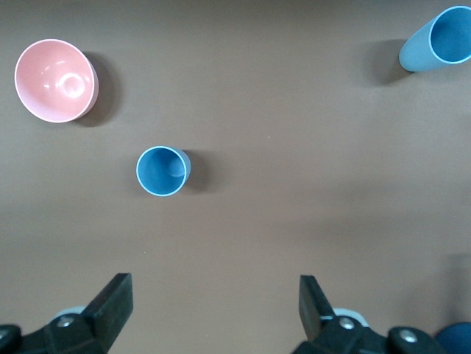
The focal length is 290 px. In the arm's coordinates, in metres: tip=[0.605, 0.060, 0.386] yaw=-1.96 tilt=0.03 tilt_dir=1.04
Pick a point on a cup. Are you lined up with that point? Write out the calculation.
Cup: pixel (164, 166)
Where the gripper would land: (236, 186)
Error right in the image ≈ -0.134 m
Error up in the image ≈ 0.042 m
Image right, in the arm's axes = (cos(yaw), sin(yaw)) = (cos(-1.96), sin(-1.96)) = (-0.379, -0.925)
Image up, in the arm's axes = (-sin(yaw), cos(yaw)) = (0.925, -0.379)
Move = error right × image right + error up × image up = -0.134 × (-0.379, -0.925) + 0.042 × (0.925, -0.379) = (0.090, 0.108) m
Target = tip + move = (0.605, 0.060) + (0.090, 0.108) = (0.695, 0.168) m
Distance to move = √(0.090² + 0.108²) = 0.141 m
Lined up (within 0.02 m)? 0.141 ≥ 0.02, so no
